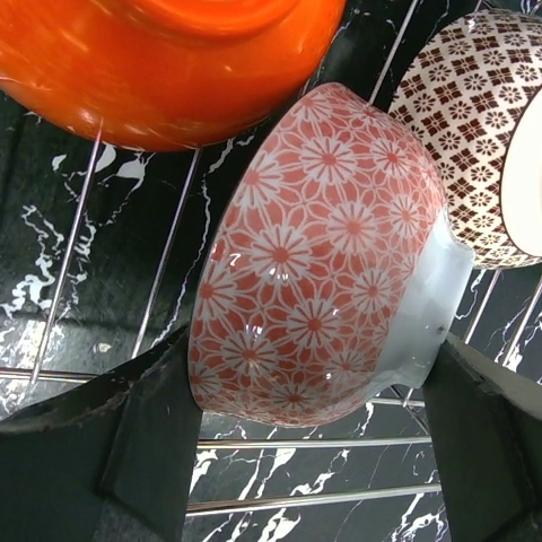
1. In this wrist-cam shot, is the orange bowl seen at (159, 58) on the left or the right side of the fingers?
Easy: left.
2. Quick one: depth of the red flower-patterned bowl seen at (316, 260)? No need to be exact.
The red flower-patterned bowl seen at (316, 260) sits about 10 cm away.
